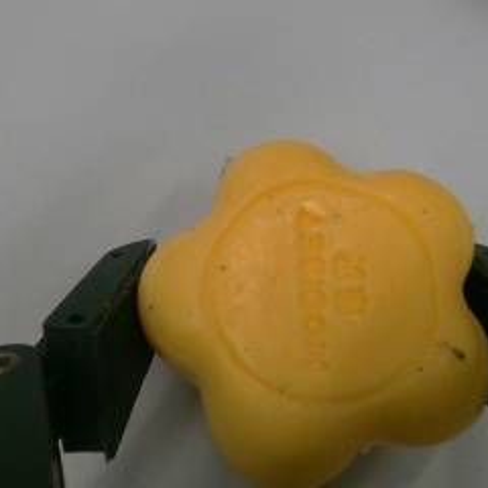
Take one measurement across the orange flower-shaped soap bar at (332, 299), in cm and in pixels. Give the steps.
True size ≈ 5.2 cm
Opposite edges: (165, 358), (472, 251)
Apparent size = √((472 − 165)² + (358 − 251)²) = 325 px
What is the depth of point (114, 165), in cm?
13.1
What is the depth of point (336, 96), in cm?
13.9
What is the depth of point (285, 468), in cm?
6.1
